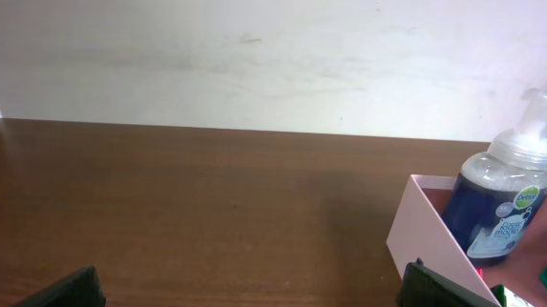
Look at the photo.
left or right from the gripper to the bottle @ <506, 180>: right
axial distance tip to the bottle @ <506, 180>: 15.4 cm
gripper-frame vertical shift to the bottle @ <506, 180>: 4.5 cm down
